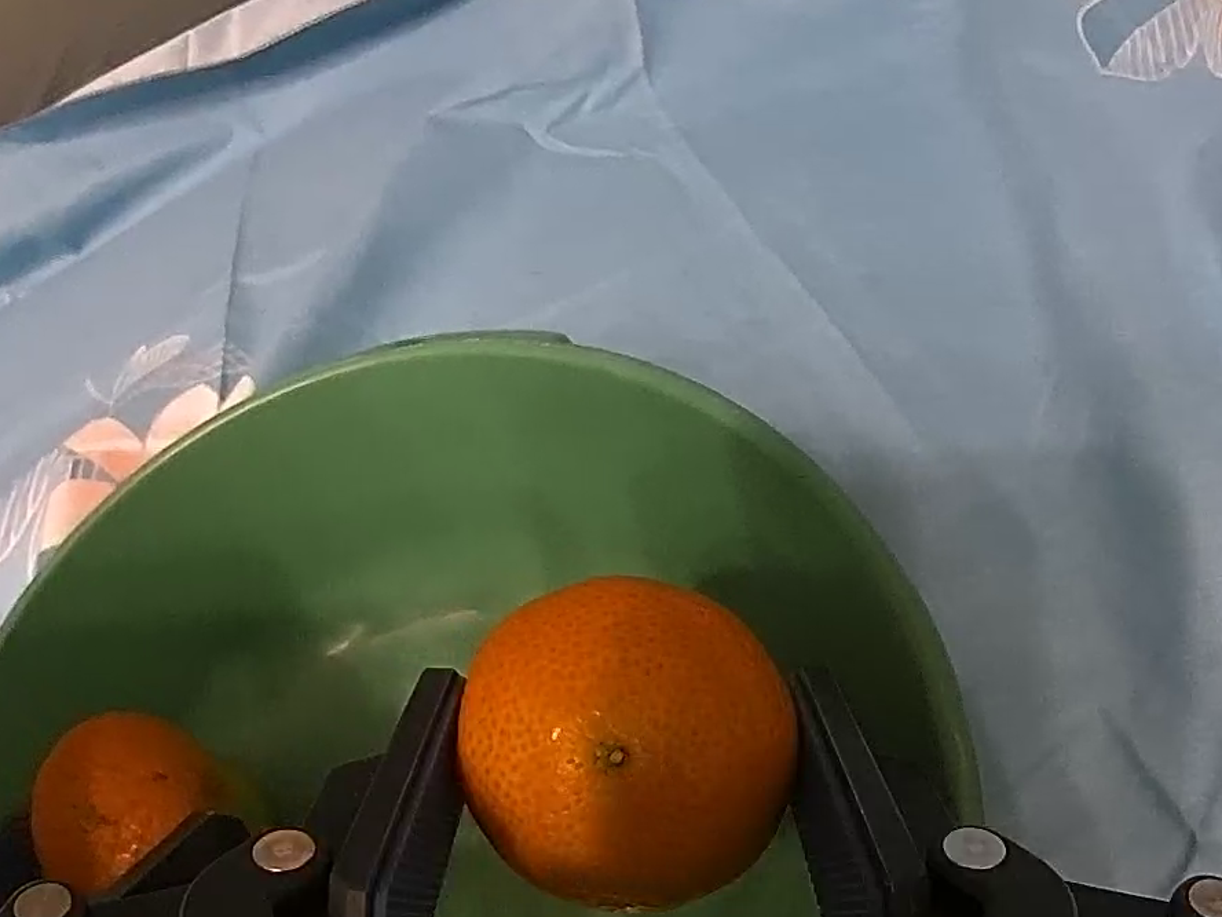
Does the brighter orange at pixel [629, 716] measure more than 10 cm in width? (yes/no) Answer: No.
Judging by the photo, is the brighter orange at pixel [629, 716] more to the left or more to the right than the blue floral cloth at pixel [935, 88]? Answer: left
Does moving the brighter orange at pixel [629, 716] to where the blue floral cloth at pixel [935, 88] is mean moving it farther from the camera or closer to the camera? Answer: farther
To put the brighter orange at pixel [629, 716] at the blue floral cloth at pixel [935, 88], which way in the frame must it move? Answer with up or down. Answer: up
